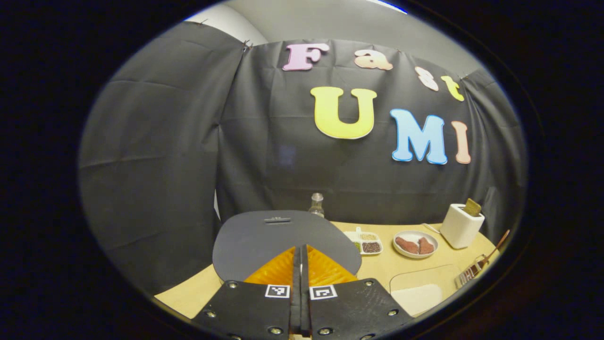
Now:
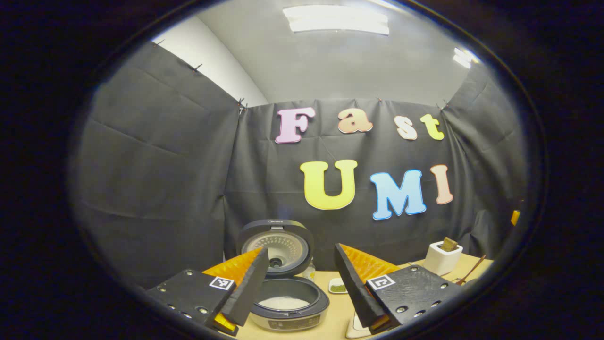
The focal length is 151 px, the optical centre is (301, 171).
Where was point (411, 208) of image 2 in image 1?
[433, 156]
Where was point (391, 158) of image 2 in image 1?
[413, 101]
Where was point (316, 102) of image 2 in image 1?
[330, 41]
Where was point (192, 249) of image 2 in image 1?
[179, 191]
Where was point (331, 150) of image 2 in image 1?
[347, 79]
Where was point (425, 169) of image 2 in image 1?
[447, 121]
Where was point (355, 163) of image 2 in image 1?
[374, 94]
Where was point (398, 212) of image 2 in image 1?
[419, 157]
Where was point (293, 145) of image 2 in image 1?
[303, 72]
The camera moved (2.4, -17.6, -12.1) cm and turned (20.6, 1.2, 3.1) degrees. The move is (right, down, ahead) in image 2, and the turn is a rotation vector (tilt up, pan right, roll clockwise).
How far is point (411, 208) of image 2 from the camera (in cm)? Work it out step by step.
Same point in image 1: (433, 156)
Lens distortion: too large to triangulate
Depth: about 74.5 cm
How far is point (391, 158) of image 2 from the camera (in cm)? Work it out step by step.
Same point in image 1: (413, 101)
Lens distortion: too large to triangulate
Depth: about 88.4 cm
